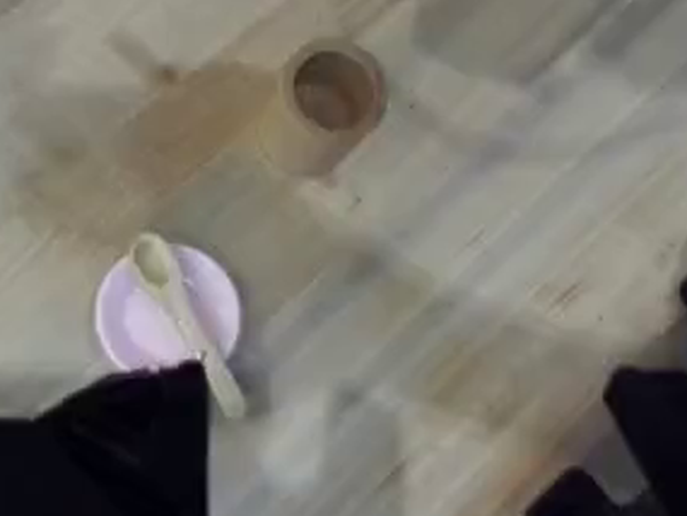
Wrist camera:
How far do you reckon the pink plate at (167, 312) is from the spot at pixel (249, 179)?
They're about 0.093 m apart.
what is distance between the spot at pixel (8, 387) and the spot at pixel (560, 254)
0.332 m
Camera distance of the pink plate at (167, 312)?
0.466 m from the camera.
